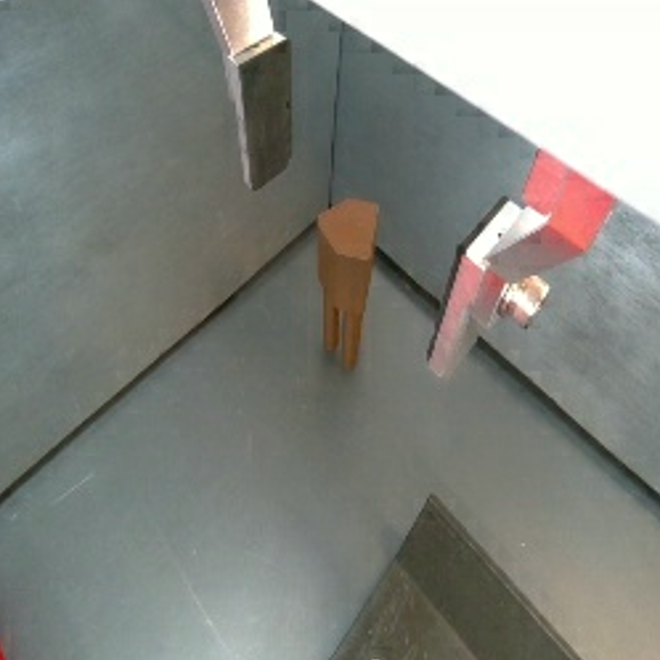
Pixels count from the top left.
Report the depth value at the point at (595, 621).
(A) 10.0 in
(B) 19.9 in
A
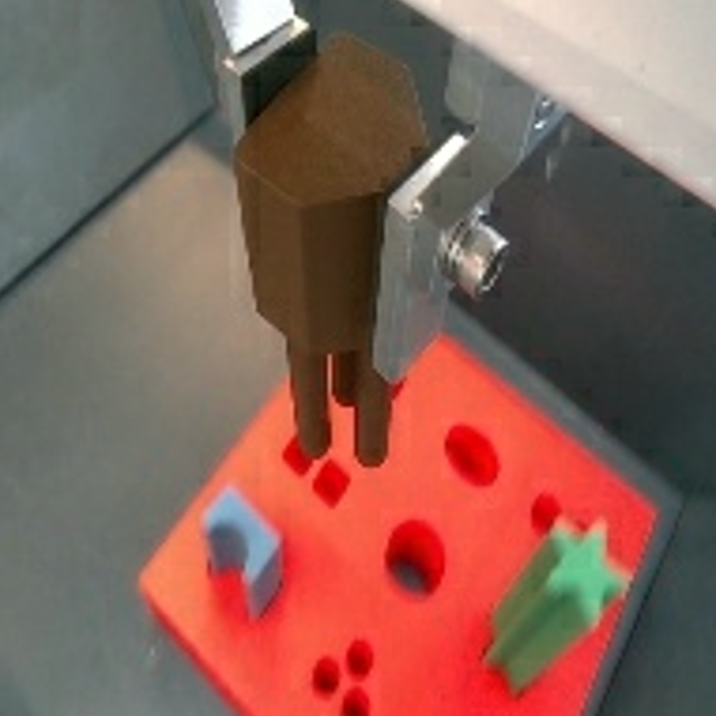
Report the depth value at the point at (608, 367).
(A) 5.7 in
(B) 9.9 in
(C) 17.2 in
C
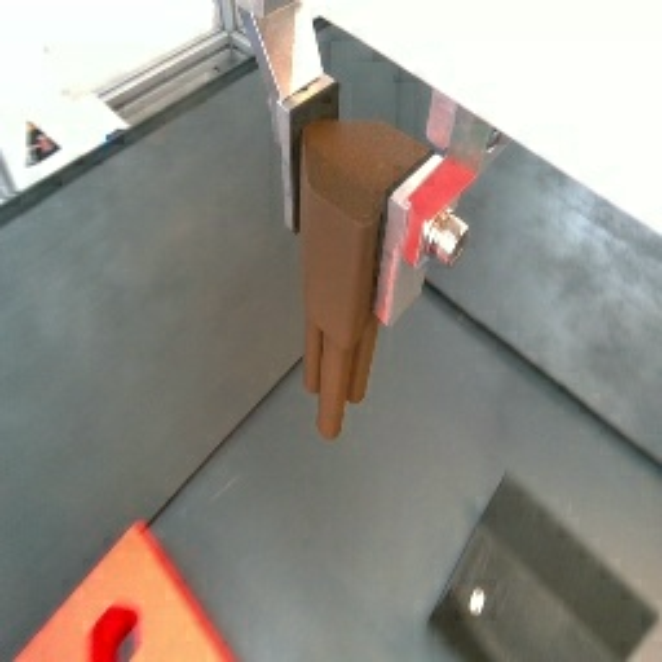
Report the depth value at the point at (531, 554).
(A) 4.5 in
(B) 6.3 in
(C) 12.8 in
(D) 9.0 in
C
